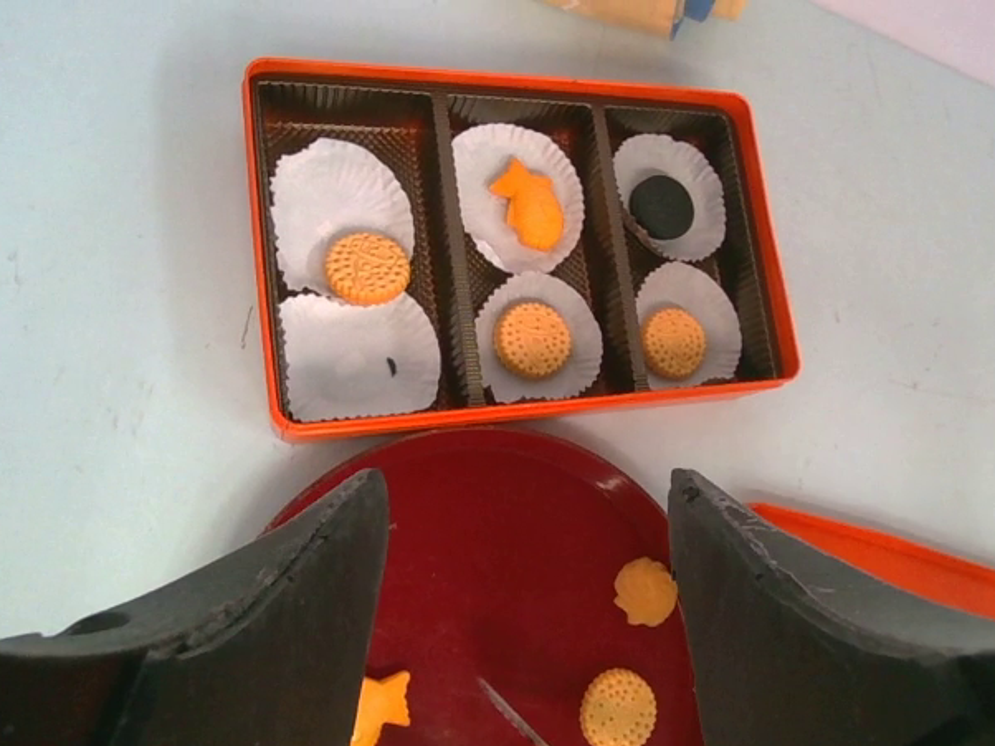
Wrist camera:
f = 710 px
Input: Is the orange box near [392, 108] more likely than the round tan cookie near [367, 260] to fit entirely within the robot hand?
Output: no
Input: Which would be harder to squeeze onto a nearly full shelf, the orange box near [392, 108] or the round tan cookie?
Output: the orange box
